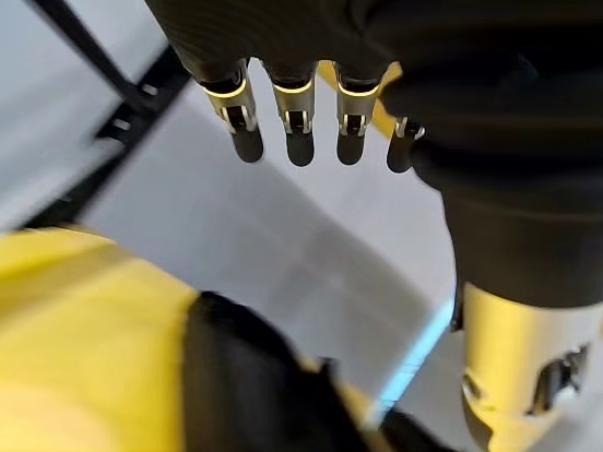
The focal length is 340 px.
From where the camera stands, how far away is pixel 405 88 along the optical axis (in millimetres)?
62

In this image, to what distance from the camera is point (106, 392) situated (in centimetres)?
11.5

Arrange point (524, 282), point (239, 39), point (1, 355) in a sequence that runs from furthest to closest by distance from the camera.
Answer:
1. point (1, 355)
2. point (239, 39)
3. point (524, 282)

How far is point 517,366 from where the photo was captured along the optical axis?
67 millimetres

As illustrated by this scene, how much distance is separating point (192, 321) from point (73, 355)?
42mm

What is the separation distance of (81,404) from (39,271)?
0.072m

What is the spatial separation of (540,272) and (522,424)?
43mm

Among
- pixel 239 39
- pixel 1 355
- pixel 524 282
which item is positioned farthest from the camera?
pixel 1 355

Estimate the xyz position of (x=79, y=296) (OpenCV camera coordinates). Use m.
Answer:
(-0.094, 0.030, 0.148)

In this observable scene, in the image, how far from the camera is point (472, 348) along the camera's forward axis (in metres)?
0.074

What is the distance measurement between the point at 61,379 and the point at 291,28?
0.129 m

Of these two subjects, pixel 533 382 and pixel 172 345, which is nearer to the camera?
pixel 533 382

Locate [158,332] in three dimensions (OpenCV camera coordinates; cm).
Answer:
(-5.9, 4.4, 14.0)

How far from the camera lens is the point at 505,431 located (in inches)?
2.99

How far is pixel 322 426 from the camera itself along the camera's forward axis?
10.9 cm

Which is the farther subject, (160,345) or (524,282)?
(160,345)

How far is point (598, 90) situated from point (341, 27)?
1.73 inches

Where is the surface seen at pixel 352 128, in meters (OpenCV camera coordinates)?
(0.026, -0.049, 0.175)

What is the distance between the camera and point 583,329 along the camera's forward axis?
60mm

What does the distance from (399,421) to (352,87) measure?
128 millimetres

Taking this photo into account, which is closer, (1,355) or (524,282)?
(524,282)

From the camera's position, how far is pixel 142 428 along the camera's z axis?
4.19 inches

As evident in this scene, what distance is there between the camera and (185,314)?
151mm
